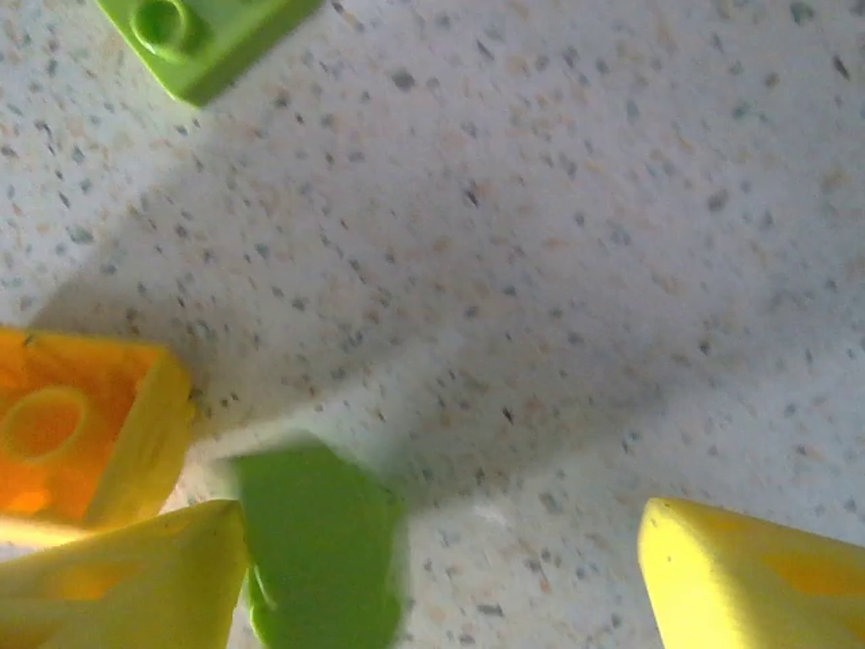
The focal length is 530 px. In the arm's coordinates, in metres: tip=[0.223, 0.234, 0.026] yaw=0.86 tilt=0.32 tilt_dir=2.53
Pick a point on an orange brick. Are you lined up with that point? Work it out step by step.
Orange brick: pixel (81, 433)
Spot straight below the gripper: (444, 483)
Error right in the image ≈ -0.056 m
Error up in the image ≈ 0.020 m
Image right, in the arm's axes = (cos(yaw), sin(yaw)) = (cos(0.86), sin(0.86)) = (0.652, 0.758)
Image up, in the arm's axes = (-sin(yaw), cos(yaw)) = (-0.758, 0.652)
Move = error right · image right + error up · image up = -0.056 · (0.652, 0.758) + 0.020 · (-0.758, 0.652) = (-0.052, -0.029) m
Target = tip + move = (0.223, 0.234) + (-0.052, -0.029) = (0.171, 0.205) m
Length of the move = √((-0.052)² + (-0.029)²) = 0.060 m
Lined up (within 0.02 m)? 0.060 ≥ 0.02, so no
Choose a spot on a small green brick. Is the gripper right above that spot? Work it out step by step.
Small green brick: pixel (318, 548)
Spot straight below the gripper: (444, 483)
Error right in the image ≈ -0.021 m
Error up in the image ≈ -0.003 m
Image right, in the arm's axes = (cos(yaw), sin(yaw)) = (cos(0.86), sin(0.86)) = (0.652, 0.758)
Image up, in the arm's axes = (-sin(yaw), cos(yaw)) = (-0.758, 0.652)
Move = error right · image right + error up · image up = -0.021 · (0.652, 0.758) + (-0.003) · (-0.758, 0.652) = (-0.011, -0.018) m
Target = tip + move = (0.223, 0.234) + (-0.011, -0.018) = (0.212, 0.216) m
Length of the move = √((-0.011)² + (-0.018)²) = 0.021 m
Lined up (within 0.02 m)? 0.021 ≥ 0.02, so no
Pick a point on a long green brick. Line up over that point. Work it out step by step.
Long green brick: pixel (204, 33)
Spot straight below the gripper: (444, 483)
Error right in the image ≈ -0.038 m
Error up in the image ≈ 0.084 m
Image right, in the arm's axes = (cos(yaw), sin(yaw)) = (cos(0.86), sin(0.86)) = (0.652, 0.758)
Image up, in the arm's axes = (-sin(yaw), cos(yaw)) = (-0.758, 0.652)
Move = error right · image right + error up · image up = -0.038 · (0.652, 0.758) + 0.084 · (-0.758, 0.652) = (-0.088, 0.026) m
Target = tip + move = (0.223, 0.234) + (-0.088, 0.026) = (0.135, 0.260) m
Length of the move = √((-0.088)² + 0.026²) = 0.092 m
Lined up to begin with (within 0.02 m)? 0.092 ≥ 0.02, so no
